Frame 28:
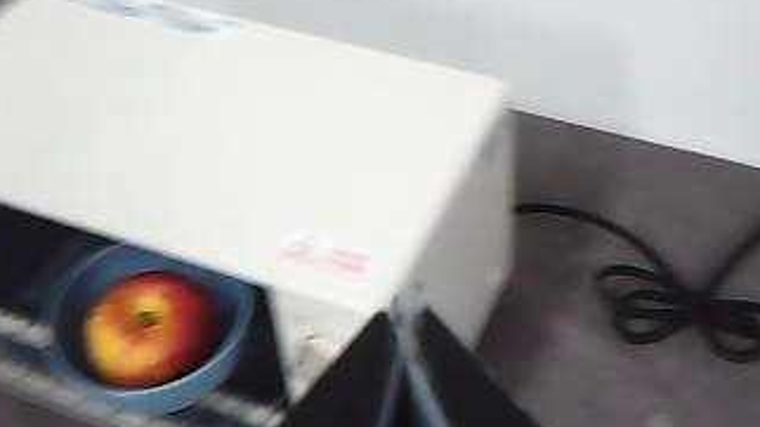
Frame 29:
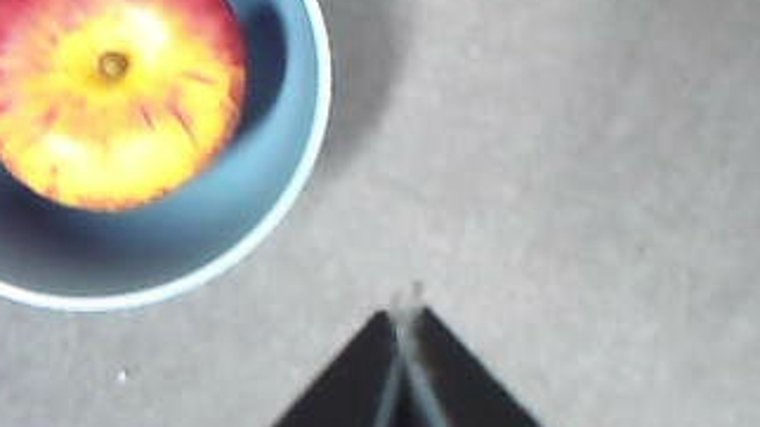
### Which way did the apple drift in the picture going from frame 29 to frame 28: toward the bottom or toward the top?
Toward the bottom.

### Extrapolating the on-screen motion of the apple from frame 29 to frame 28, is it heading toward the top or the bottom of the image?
The bottom.

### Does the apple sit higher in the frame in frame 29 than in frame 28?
Yes.

